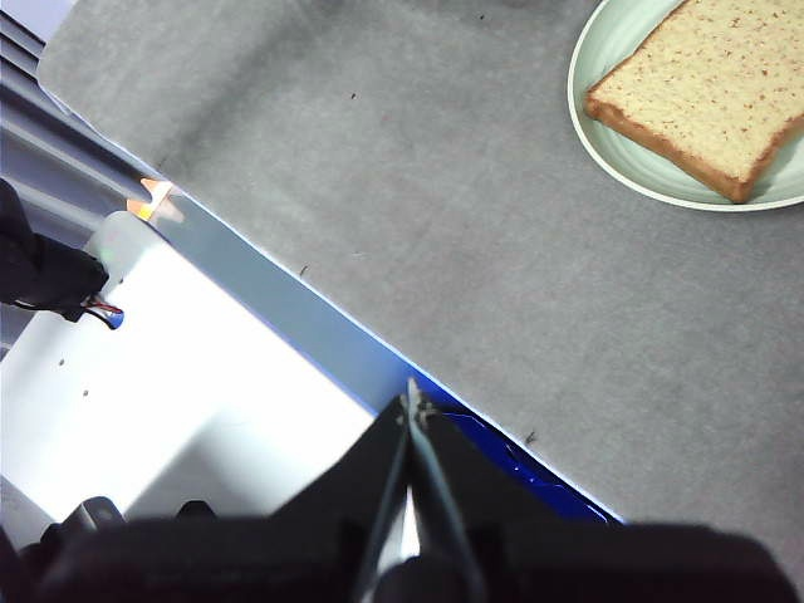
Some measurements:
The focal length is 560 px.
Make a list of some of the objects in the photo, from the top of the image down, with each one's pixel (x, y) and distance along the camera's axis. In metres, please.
1. light green plate: [614, 30], 0.381 m
2. slice of bread: [716, 88], 0.334 m

